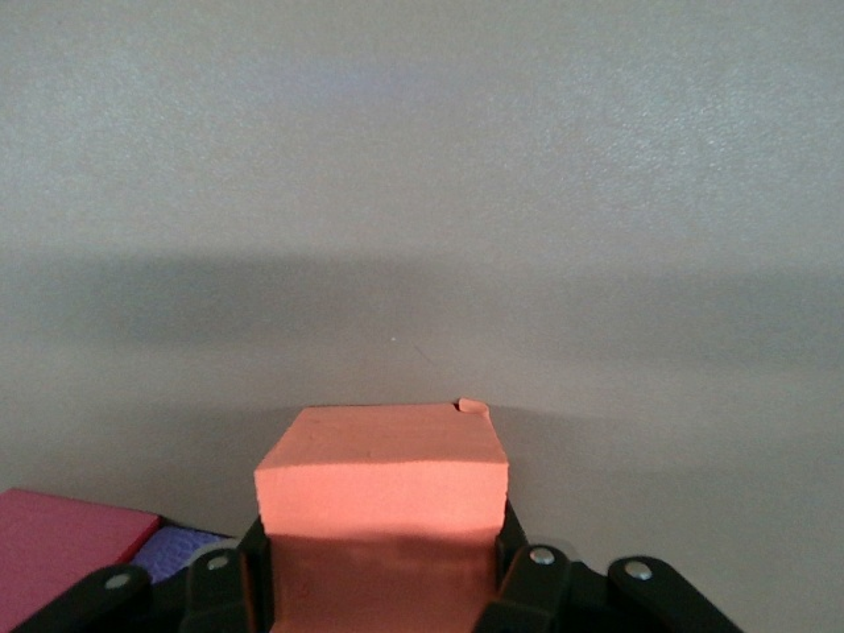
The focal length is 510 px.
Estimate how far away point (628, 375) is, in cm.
17.2
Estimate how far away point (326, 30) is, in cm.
15.5
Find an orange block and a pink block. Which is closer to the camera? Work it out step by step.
Orange block: pixel (383, 500), depth ≈ 12.0 cm
Pink block: pixel (57, 540), depth ≈ 16.9 cm
Compare the depths: 12.0 < 16.9
Closer: orange block
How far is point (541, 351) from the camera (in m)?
0.17
